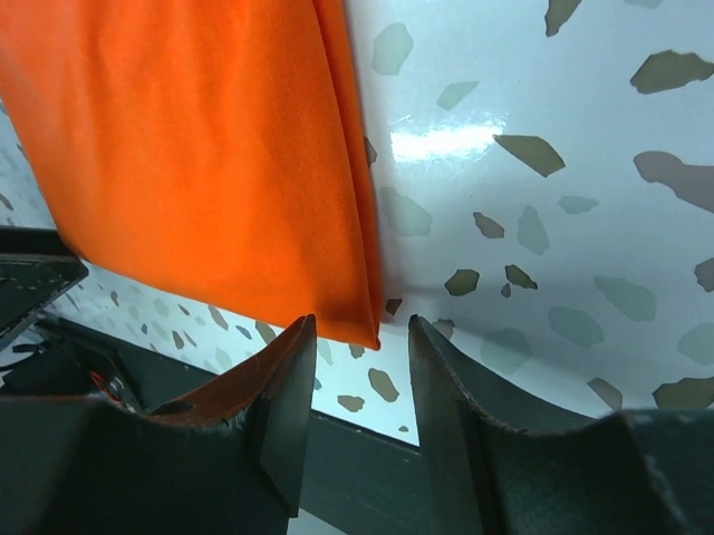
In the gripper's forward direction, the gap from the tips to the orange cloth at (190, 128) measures 0.054 metres.
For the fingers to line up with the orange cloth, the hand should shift 0.060 metres to the left.
